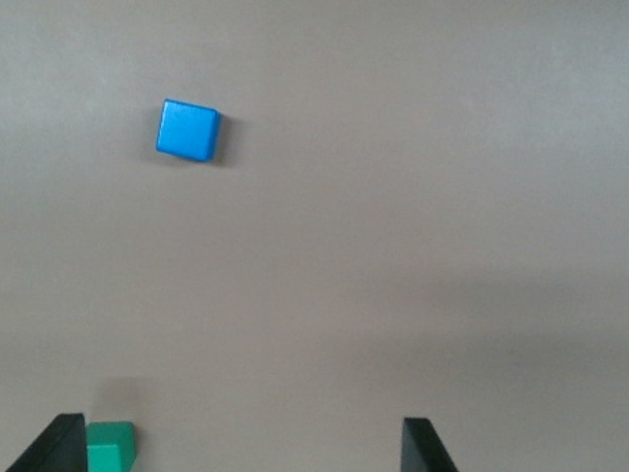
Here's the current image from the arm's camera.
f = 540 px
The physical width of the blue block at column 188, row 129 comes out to 54 mm.
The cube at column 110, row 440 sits 564 mm from the camera.
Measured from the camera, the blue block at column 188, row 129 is 507 mm away.
